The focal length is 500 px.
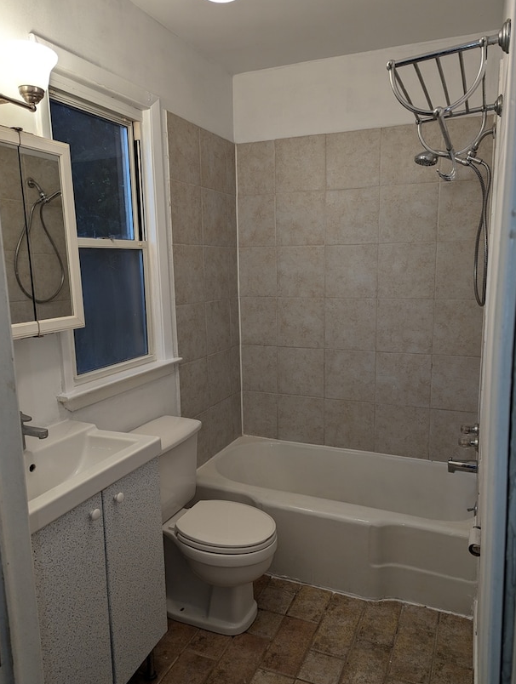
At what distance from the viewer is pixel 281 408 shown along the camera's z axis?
3.14 meters

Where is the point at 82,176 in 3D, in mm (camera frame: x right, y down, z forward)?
(-688, -648, 1977)

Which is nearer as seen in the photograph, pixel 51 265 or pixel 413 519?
pixel 51 265

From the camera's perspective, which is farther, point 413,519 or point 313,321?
point 313,321

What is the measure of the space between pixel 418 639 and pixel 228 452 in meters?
1.36

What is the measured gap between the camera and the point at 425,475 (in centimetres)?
278

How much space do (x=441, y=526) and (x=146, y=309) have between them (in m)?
1.66

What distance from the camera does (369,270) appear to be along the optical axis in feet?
9.18

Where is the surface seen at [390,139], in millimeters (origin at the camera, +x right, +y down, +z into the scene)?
(696, -1068, 2642)

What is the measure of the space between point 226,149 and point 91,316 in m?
1.39

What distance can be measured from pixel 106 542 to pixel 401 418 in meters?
1.83

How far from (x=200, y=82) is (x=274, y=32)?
45cm

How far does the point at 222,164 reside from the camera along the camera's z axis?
285cm

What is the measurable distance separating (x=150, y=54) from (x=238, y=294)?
1369 mm

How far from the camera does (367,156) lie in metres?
2.70

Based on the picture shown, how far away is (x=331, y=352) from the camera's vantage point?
9.70ft

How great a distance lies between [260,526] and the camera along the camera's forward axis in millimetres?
2093

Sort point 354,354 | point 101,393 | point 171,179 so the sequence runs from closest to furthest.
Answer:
point 101,393
point 171,179
point 354,354

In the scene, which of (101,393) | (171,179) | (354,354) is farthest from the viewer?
(354,354)

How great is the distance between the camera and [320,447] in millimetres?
3051

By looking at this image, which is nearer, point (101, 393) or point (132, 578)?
point (132, 578)

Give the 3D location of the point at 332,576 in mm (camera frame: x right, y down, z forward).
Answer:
(351, 1105, 2362)

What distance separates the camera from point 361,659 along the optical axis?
6.41 feet
